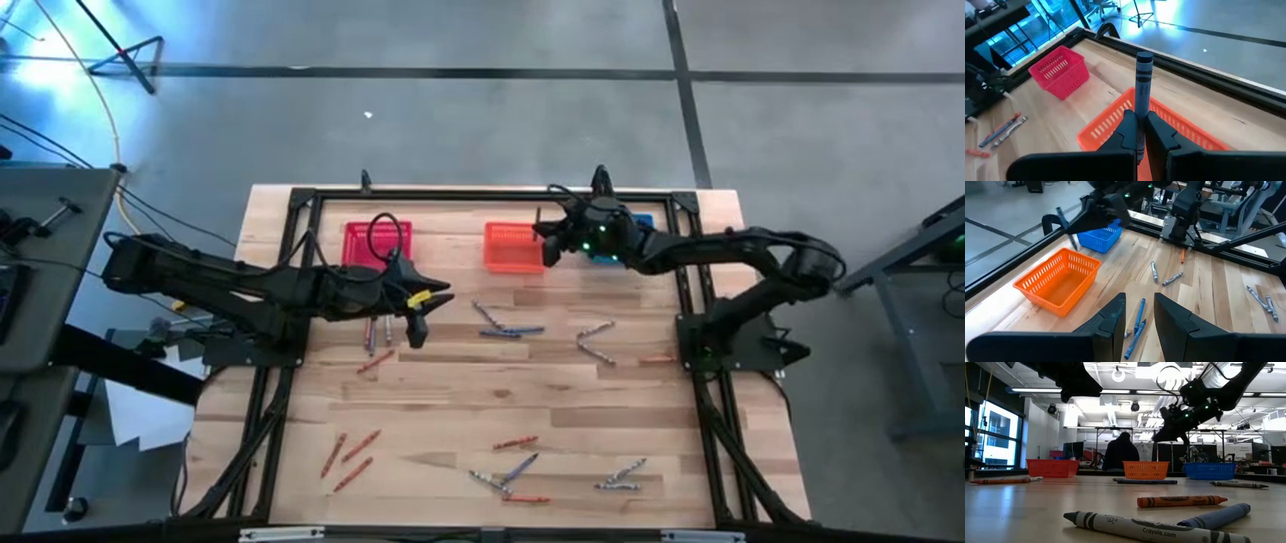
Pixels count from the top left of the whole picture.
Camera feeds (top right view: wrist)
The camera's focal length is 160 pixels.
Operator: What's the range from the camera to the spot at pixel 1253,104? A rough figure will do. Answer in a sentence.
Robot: The spot at pixel 1253,104 lies at roughly 22 centimetres from the camera.
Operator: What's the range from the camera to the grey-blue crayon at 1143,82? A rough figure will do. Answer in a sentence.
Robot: The grey-blue crayon at 1143,82 lies at roughly 9 centimetres from the camera.
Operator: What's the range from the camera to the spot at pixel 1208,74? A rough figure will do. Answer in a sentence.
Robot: The spot at pixel 1208,74 lies at roughly 27 centimetres from the camera.
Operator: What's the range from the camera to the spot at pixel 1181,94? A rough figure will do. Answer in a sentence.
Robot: The spot at pixel 1181,94 lies at roughly 28 centimetres from the camera.
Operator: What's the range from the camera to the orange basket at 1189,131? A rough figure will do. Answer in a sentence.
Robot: The orange basket at 1189,131 lies at roughly 18 centimetres from the camera.
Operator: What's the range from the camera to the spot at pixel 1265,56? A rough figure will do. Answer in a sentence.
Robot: The spot at pixel 1265,56 lies at roughly 134 centimetres from the camera.
